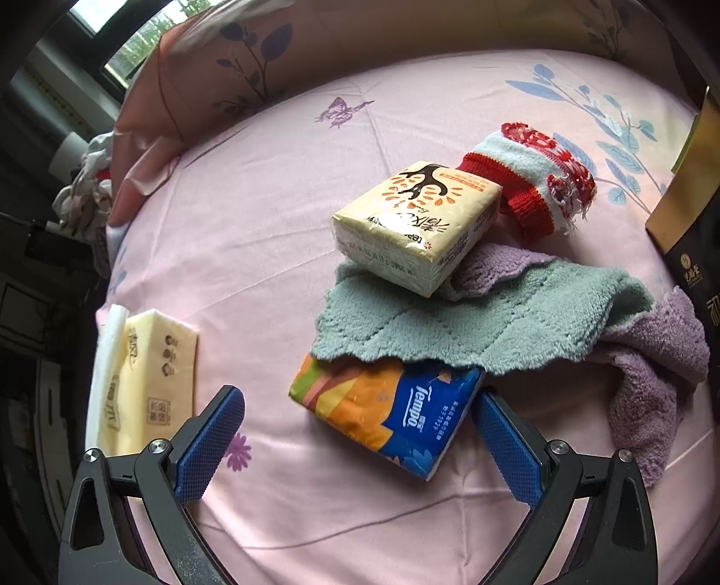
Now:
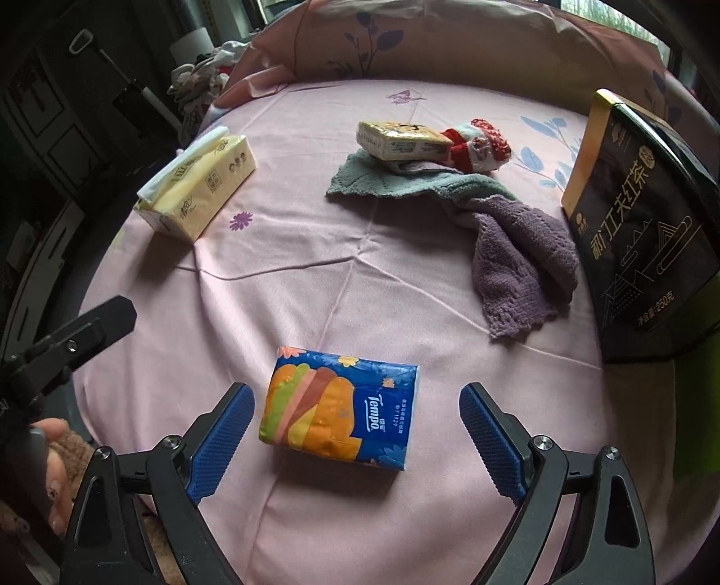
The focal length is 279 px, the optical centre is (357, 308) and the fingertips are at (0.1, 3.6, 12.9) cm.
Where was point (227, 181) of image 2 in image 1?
[174, 392]
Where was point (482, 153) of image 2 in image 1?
[568, 205]
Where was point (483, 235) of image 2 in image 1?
[632, 393]
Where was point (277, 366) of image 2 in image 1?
out of view
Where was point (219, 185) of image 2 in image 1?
[169, 408]
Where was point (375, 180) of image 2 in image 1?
[430, 325]
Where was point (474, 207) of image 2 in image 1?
[611, 340]
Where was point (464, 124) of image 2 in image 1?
[494, 140]
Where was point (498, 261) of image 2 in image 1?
[646, 411]
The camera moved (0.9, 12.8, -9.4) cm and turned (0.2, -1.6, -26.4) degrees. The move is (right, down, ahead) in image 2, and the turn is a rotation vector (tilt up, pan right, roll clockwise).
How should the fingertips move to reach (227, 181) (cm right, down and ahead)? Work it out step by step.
Same point in image 1: (174, 392)
Lens distortion: too large to triangulate
Depth: about 24.3 cm
Right of the camera: about -13.5 cm
Down from the camera: about -13.1 cm
From the fingertips = (right, down, depth) - fingertips = (-13.5, -13.1, 24.3) - (0.1, 3.6, 12.9) = (-13.6, -16.7, 11.4) cm
Between the fingers? no
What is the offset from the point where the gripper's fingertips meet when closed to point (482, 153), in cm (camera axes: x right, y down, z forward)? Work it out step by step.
Same point in image 1: (568, 205)
Lens distortion: too large to triangulate
Depth: about 18.5 cm
Right of the camera: about 10.2 cm
Down from the camera: about -12.6 cm
From the fingertips = (right, down, depth) - fingertips = (10.2, -12.6, 18.5) - (0.1, 3.6, 12.9) = (10.1, -16.2, 5.6) cm
Between the fingers? no
